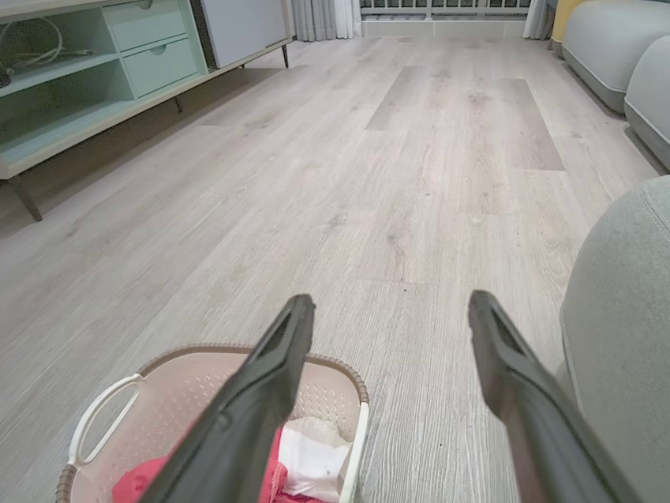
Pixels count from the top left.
<question>What distance separates the spot at pixel (203, 163) from the camera in m? Just the number.</question>
<answer>1.515</answer>
<question>What distance separates the spot at pixel (433, 91) from the camera in m? Just the number.</question>
<answer>2.069</answer>
<question>What distance separates the spot at pixel (640, 215) from the camera in m? Just the number.</question>
<answer>0.382</answer>
<question>What distance separates the spot at pixel (666, 414) from the camera in m? Just the number.</question>
<answer>0.269</answer>
<question>What distance separates the spot at pixel (591, 396) from the camera in m? Just the number.</question>
<answer>0.410</answer>
